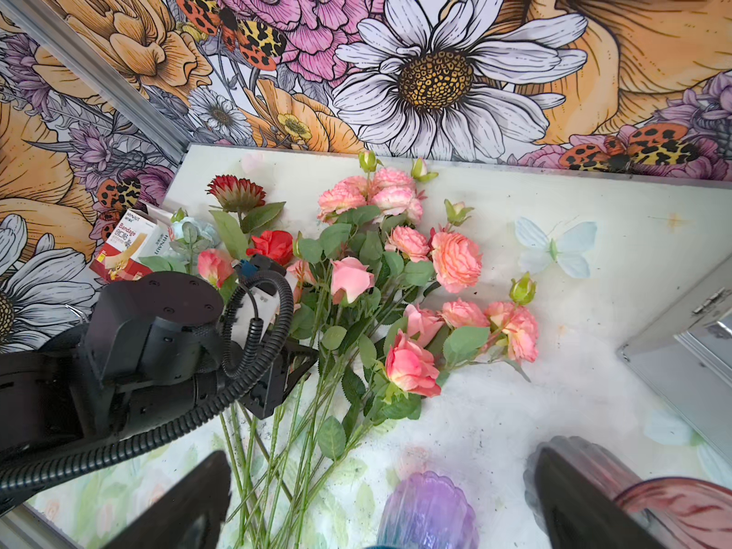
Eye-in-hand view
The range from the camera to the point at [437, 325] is 39.6 cm.
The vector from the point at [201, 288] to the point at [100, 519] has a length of 50.1 cm.
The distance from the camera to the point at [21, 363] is 21.2 cm.
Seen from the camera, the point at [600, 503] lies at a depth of 6.6 cm.
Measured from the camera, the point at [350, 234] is 44.4 cm away.
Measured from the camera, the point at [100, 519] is 48.2 cm away.
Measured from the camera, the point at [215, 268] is 51.9 cm away.
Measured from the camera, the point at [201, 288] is 25.0 cm away.
